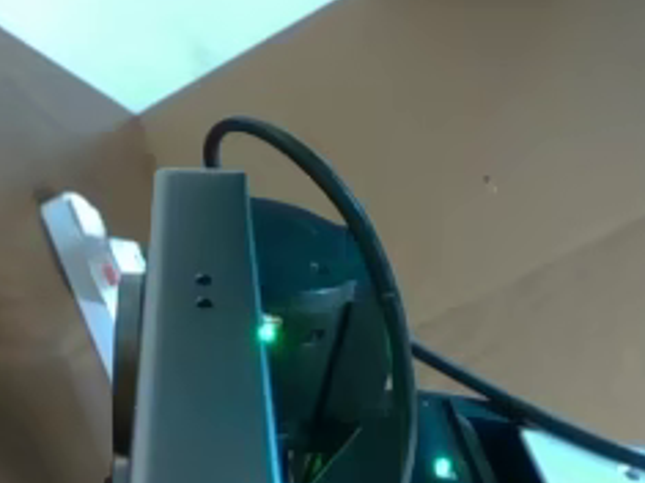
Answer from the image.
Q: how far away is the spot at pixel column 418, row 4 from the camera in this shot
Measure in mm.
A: 1093
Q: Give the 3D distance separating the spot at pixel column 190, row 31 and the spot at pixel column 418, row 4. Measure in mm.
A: 277
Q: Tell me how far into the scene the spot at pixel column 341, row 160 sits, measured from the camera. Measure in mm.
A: 1081
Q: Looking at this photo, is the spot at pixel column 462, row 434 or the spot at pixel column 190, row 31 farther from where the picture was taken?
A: spot at pixel column 190, row 31
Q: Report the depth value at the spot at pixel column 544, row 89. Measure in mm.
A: 1051
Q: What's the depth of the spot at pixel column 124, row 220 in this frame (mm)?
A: 915
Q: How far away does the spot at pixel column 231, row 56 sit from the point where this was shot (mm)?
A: 1135
